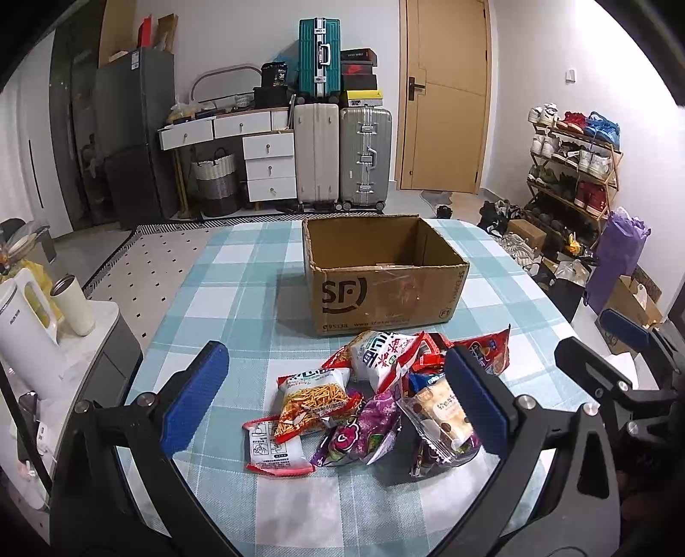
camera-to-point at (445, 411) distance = 18 centimetres
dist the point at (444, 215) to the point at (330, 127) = 96 centimetres
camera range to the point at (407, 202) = 207 centimetres
